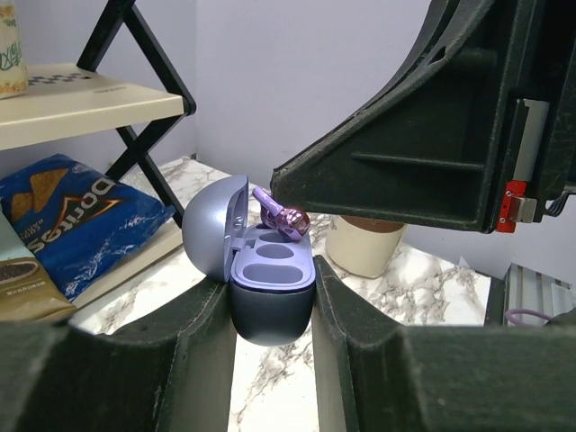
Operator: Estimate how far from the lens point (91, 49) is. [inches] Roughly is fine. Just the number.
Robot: 20
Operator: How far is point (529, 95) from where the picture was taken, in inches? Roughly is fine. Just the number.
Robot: 5
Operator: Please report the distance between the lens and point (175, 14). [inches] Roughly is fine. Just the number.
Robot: 28
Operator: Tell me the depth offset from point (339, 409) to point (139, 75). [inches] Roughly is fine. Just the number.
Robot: 25
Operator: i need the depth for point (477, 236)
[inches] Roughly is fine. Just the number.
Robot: 25
